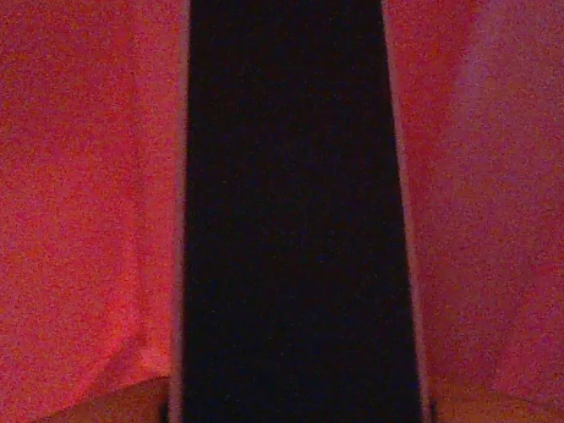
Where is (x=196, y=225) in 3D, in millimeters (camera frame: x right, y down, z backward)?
(-14, 2, -78)

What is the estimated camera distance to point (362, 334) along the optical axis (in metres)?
0.08

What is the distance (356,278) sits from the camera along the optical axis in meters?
0.08

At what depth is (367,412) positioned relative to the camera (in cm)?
7.4

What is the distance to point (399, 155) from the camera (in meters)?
0.09

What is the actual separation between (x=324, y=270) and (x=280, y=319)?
0.01 meters

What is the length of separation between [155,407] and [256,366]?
0.074ft

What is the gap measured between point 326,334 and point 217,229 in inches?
0.96

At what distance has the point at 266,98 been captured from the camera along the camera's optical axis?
84 millimetres

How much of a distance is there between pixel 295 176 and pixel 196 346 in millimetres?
32

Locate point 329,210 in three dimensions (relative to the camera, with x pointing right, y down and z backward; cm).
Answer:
(0.8, 0.0, -8.0)

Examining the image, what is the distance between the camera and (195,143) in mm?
81

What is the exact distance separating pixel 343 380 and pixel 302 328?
10 mm

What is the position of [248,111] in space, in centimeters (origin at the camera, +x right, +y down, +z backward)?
(-0.6, -1.7, -8.3)

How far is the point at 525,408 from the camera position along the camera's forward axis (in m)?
0.07

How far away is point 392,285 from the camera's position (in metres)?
0.08

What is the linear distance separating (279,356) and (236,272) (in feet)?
0.05

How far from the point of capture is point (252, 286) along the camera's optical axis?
76 mm
